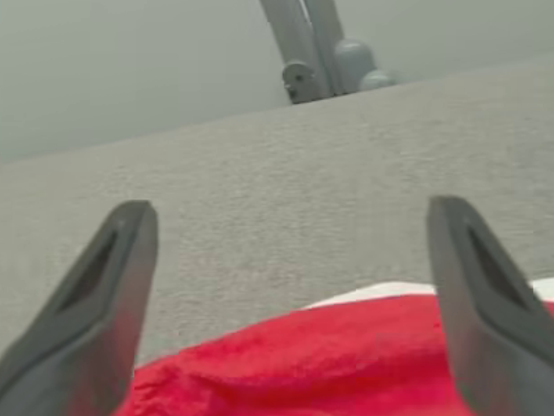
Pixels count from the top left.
Q1. am i right that the spot at pixel (358, 45) is further from camera than the spot at pixel (126, 122)
A1. nope

Q2. Give the 3D distance separating the spot at pixel (126, 122) and the spot at pixel (99, 198). (in mm) No need to be exact.
A2. 352

Q3. Of the spot at pixel (99, 198) and the spot at pixel (254, 395), which one is farther from the camera?
A3. spot at pixel (99, 198)

Q4. Find the distance between the spot at pixel (58, 108) and the camera. (in mm) No need to be exact.
A4. 738

Q5. How far is the spot at pixel (244, 61) from me, looking through this camera? (in mm) No need to be exact.
A5. 663

